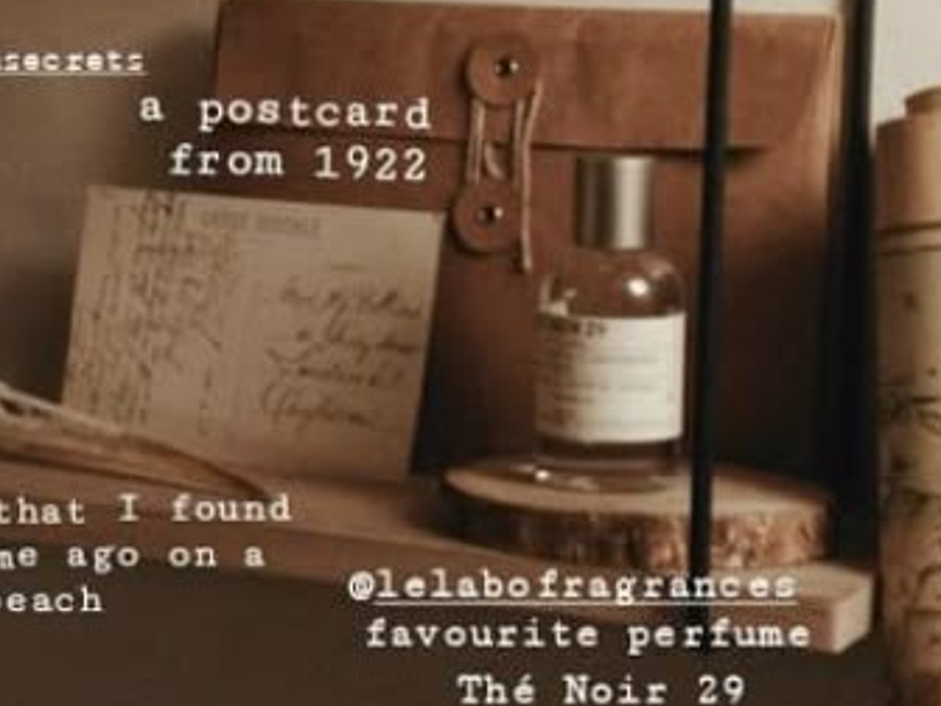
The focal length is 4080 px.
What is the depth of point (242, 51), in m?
1.588
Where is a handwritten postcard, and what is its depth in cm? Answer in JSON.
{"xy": [256, 326], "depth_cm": 155.6}
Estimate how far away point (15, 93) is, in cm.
167.2
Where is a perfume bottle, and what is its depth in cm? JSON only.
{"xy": [609, 343], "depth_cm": 141.2}
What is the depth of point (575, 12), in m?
1.521
